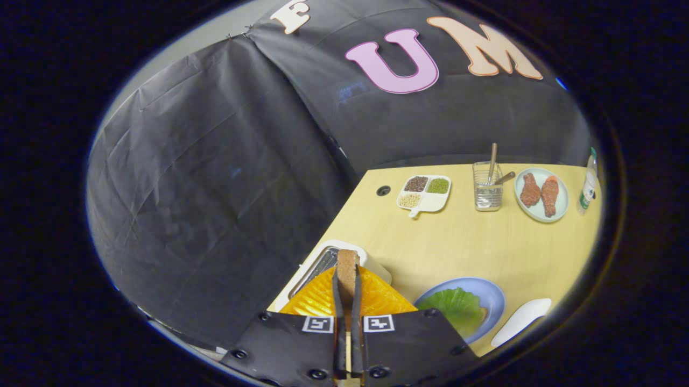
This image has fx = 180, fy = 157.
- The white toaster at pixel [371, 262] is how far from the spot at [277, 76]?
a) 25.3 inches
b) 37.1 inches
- b
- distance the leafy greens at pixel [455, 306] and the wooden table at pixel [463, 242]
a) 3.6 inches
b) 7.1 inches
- b
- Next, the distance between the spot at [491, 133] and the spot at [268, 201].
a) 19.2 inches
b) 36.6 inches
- b
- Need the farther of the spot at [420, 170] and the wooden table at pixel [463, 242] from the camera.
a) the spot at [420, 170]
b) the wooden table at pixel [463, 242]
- a
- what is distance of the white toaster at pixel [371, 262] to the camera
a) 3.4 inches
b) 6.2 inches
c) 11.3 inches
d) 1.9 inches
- c
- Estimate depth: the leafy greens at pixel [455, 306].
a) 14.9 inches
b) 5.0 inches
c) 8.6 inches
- c
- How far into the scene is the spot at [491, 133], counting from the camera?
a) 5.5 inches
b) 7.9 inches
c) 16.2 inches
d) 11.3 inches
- c
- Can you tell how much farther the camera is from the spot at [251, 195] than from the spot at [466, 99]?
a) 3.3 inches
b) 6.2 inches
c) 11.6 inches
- c
